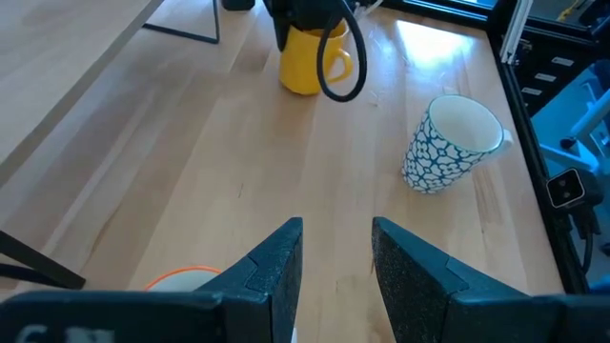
**If each half of the frame held a separate inventory, which half's inventory, right or left, would contain the blue-patterned cream mug at (458, 123)?**
right

**In a mirror-image copy of this picture, where would the yellow-patterned mug at (297, 60) be relative to the blue-patterned cream mug at (458, 123): right or left?**
right

**After rotating the image 180 degrees, would the yellow-patterned mug at (297, 60) be shown lower than the blue-patterned cream mug at (458, 123)?**
yes

**If objects in the photo were listed from top to bottom, which of the blue-patterned cream mug at (458, 123) or the handle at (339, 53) would come earlier?**
the handle

